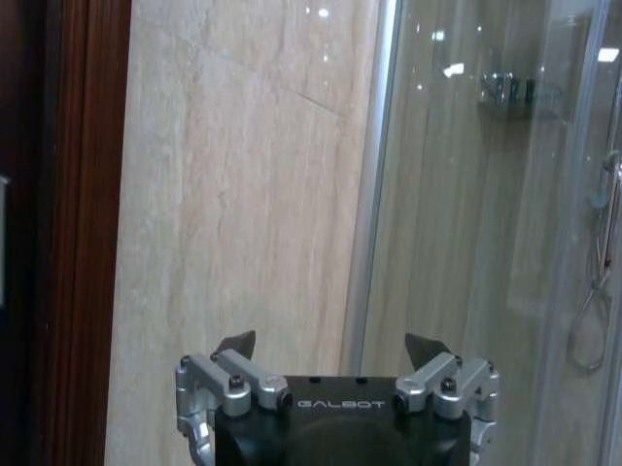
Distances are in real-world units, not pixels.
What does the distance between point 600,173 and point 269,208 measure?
0.539m

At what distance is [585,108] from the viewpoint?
19.74 inches

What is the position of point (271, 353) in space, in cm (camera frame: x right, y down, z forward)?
(-9.1, 18.1, 65.2)

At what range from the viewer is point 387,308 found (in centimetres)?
73.2

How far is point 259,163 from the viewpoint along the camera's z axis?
567mm

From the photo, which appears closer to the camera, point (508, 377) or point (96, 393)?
point (96, 393)

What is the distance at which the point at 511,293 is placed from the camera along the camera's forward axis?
56.7 centimetres

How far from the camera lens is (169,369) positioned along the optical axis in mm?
516

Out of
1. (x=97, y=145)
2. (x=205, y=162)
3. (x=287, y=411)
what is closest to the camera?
(x=287, y=411)

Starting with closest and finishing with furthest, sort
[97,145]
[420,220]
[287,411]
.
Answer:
[287,411], [97,145], [420,220]

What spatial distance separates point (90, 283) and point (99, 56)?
21.3cm

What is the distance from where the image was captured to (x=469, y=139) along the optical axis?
642 millimetres

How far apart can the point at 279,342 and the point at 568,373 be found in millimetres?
507

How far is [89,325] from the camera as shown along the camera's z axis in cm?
40.4

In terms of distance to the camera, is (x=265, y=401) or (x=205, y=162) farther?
(x=205, y=162)

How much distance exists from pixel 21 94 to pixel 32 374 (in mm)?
287

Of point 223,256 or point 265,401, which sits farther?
point 223,256

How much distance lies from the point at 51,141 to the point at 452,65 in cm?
70.7

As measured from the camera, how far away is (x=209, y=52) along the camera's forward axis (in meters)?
0.485

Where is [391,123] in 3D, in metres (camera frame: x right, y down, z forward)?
(0.179, -0.202, 0.749)

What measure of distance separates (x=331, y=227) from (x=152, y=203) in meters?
0.374

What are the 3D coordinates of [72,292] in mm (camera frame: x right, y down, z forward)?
(-305, 52, 392)

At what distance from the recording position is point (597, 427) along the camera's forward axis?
0.485m
